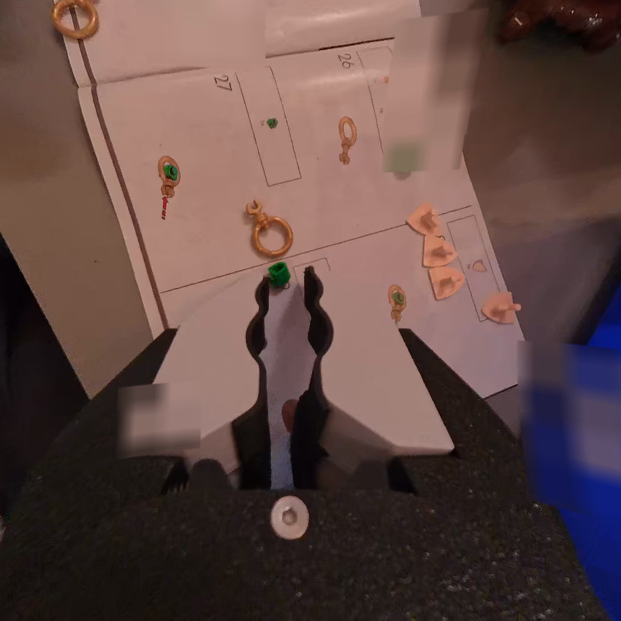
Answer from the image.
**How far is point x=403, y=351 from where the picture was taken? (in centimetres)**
Approximately 8.8 centimeters

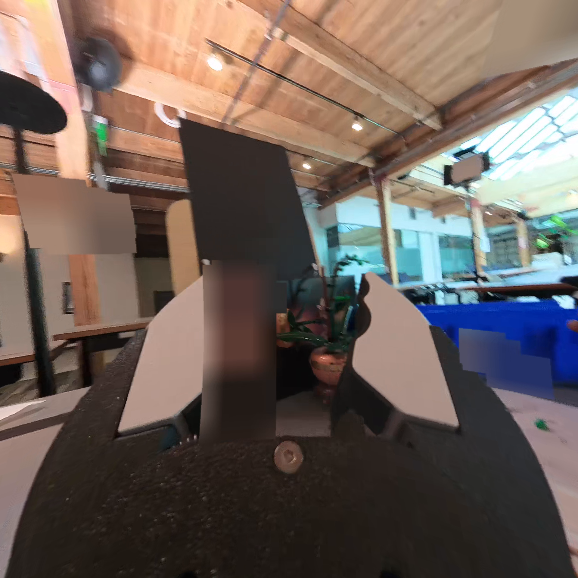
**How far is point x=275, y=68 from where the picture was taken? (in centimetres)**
Approximately 282.0 centimeters

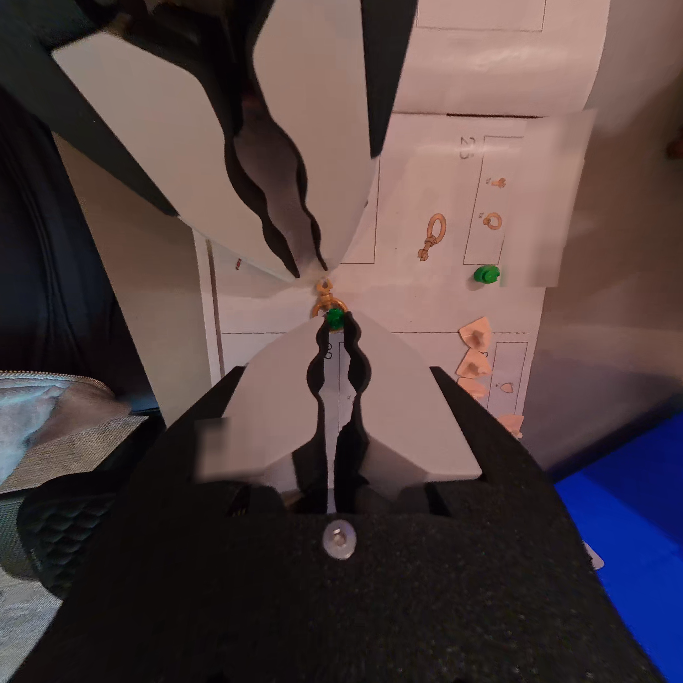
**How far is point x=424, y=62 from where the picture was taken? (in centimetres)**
Approximately 12.1 centimeters

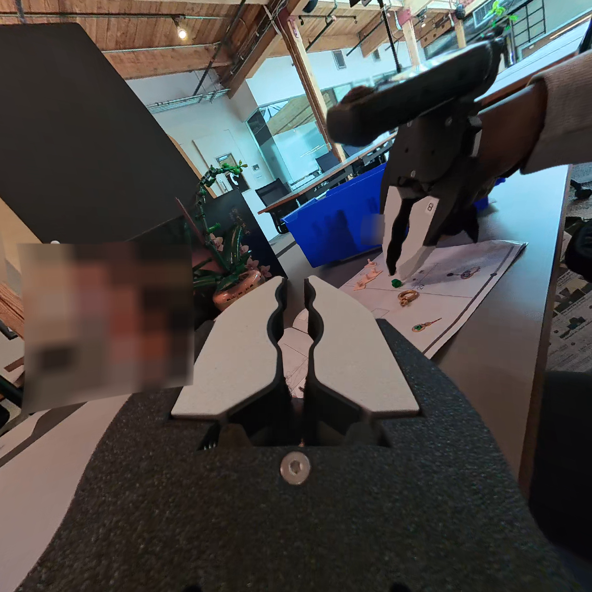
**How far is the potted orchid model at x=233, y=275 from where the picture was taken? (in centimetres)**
Approximately 32.9 centimeters

